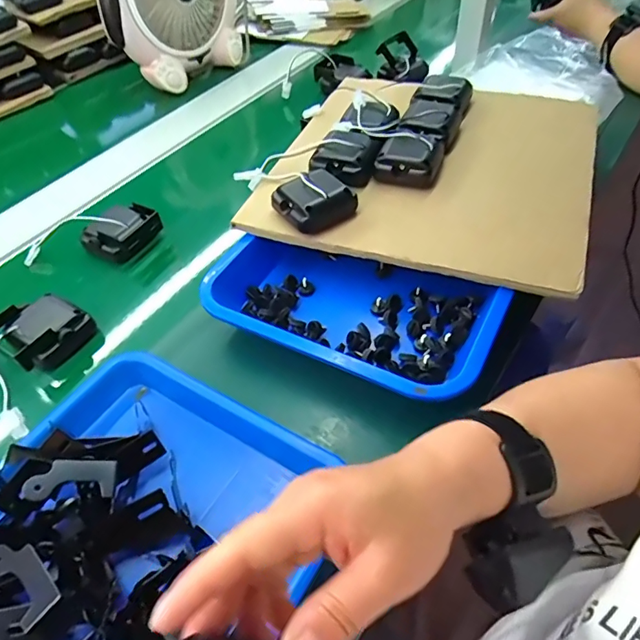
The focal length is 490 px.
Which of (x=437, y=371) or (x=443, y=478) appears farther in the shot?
(x=437, y=371)

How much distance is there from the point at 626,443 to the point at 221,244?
0.444 m

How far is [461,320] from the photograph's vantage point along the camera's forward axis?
45.2 centimetres

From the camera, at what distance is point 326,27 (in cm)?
96.8

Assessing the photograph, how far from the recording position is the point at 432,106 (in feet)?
1.915

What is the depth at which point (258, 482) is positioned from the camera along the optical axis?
0.379 meters

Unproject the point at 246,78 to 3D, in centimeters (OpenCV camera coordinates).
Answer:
(-12.7, -41.8, 84.7)

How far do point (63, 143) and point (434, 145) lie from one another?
31.20 inches

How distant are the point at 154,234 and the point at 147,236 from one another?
10 mm

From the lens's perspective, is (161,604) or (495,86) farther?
(495,86)

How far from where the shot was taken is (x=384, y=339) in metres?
0.445

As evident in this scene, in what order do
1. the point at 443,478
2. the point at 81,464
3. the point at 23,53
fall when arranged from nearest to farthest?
the point at 443,478 → the point at 81,464 → the point at 23,53

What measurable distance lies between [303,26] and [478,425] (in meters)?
0.941

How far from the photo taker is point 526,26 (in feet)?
3.700

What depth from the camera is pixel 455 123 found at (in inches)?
22.69

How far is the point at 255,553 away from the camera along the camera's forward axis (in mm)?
196

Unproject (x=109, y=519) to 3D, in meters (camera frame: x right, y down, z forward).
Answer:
(-0.146, 0.138, 0.340)

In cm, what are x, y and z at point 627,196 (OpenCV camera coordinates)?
(53.3, -21.5, 84.9)

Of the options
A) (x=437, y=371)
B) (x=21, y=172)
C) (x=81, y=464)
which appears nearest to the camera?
(x=81, y=464)

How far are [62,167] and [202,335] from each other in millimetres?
690

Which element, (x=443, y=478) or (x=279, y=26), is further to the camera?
(x=279, y=26)

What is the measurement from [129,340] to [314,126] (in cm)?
35.7

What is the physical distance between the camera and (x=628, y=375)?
331 millimetres
